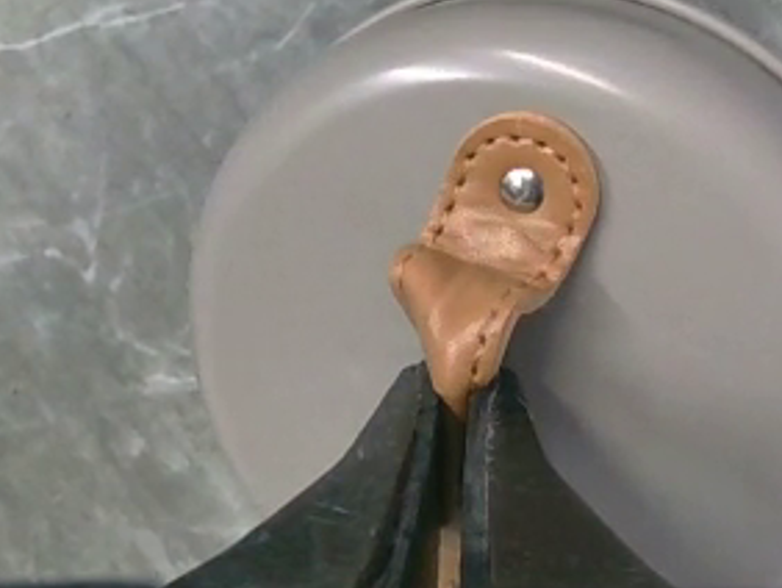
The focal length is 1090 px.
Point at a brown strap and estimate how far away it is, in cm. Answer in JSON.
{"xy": [492, 259], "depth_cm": 13.6}
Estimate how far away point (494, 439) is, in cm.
11.4
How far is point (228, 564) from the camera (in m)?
0.082
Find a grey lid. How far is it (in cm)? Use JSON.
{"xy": [714, 370], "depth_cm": 13.9}
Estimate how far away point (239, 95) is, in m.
0.371
